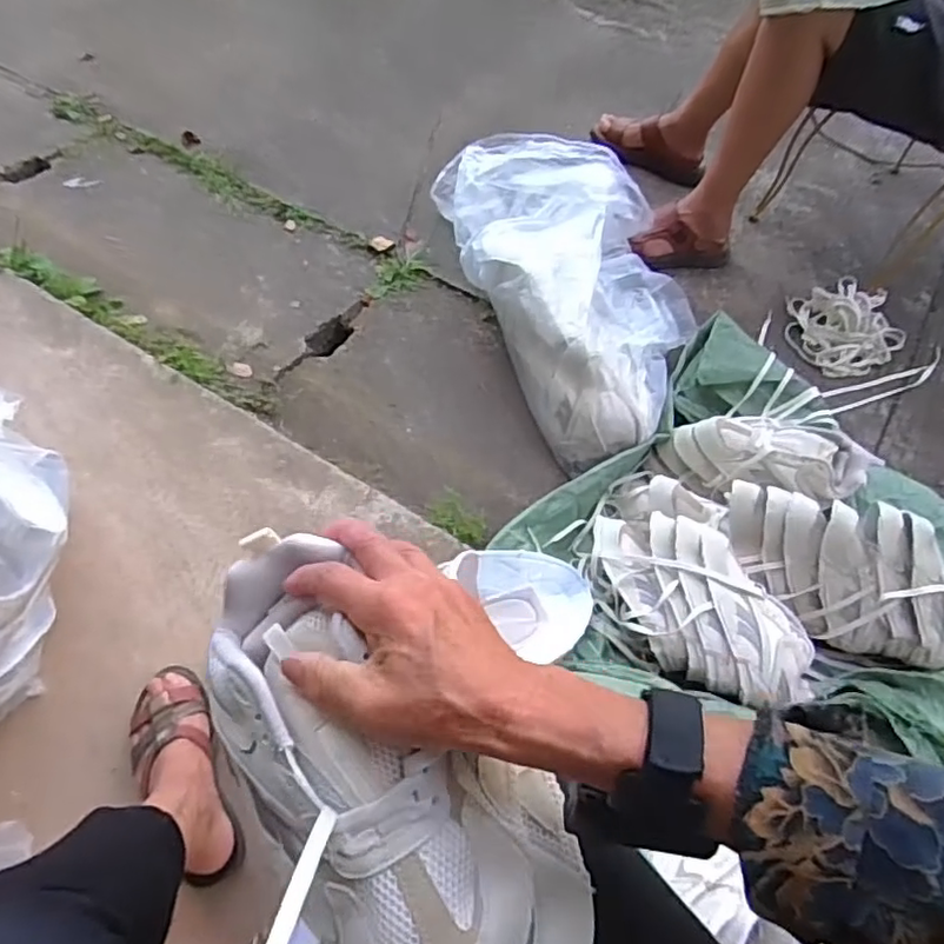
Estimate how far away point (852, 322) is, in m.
1.097
